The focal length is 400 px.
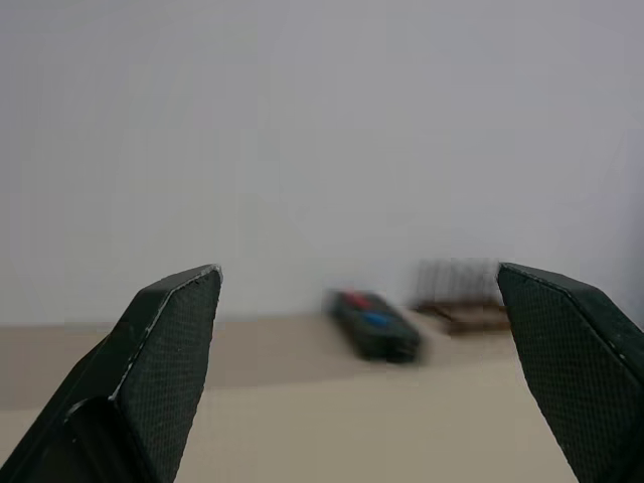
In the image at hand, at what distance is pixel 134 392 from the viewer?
0.059 meters

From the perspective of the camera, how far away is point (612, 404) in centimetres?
6.2

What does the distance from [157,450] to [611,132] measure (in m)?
1.029

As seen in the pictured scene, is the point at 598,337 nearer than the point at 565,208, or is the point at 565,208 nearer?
the point at 598,337

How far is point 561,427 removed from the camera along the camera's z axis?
0.247ft

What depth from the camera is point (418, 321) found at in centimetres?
70.0

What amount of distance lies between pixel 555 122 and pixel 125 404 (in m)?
0.911

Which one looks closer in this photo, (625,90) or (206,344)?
(206,344)

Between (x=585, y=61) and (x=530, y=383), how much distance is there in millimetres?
918

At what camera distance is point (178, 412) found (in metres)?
0.073

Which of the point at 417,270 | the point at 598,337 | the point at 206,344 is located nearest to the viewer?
the point at 598,337

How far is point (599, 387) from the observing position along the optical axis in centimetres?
6.5

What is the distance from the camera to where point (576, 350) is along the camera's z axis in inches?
2.77

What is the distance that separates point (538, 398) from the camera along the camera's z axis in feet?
0.274

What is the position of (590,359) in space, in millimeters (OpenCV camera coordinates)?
(46, 20, 67)

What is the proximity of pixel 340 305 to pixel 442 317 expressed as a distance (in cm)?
19.7

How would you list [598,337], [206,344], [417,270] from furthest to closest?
[417,270], [206,344], [598,337]

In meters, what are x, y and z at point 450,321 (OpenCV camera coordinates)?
(0.229, 0.136, 0.695)

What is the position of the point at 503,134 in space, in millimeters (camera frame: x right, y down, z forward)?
(350, -210, 748)

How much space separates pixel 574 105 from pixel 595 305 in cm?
89.3

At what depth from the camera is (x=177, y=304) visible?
0.247 ft

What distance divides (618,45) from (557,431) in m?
0.996

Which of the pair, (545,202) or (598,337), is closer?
(598,337)
